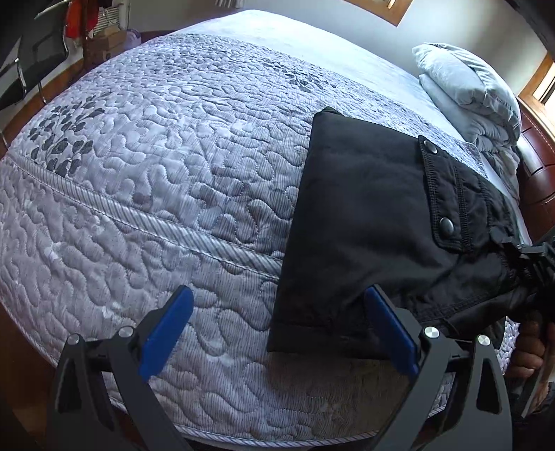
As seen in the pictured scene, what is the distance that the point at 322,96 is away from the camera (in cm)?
36.7

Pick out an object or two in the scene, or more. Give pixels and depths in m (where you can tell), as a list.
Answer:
- quilted grey bed (165, 167): 0.182 m
- wooden headboard (538, 160)

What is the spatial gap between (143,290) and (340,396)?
0.176 m

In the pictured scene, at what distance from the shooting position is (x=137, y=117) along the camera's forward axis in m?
0.205

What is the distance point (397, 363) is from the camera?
66 millimetres

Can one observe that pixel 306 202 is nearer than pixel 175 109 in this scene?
Yes

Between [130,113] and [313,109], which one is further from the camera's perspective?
[313,109]

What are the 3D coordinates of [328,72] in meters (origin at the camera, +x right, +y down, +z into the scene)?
(0.143, -0.435, 0.491)

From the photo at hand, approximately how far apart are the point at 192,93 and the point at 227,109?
7.0 cm

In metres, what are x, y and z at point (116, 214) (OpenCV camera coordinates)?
(-0.141, -0.010, 0.151)

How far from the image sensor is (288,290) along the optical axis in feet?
0.428

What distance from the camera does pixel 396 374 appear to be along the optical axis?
0.493 ft

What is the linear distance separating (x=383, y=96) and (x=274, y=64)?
376 millimetres

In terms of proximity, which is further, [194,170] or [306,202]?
[194,170]

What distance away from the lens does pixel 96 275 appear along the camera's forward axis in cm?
12.4

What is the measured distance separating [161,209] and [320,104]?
1.053ft

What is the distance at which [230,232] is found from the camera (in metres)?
0.176

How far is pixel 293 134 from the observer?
25.7 cm
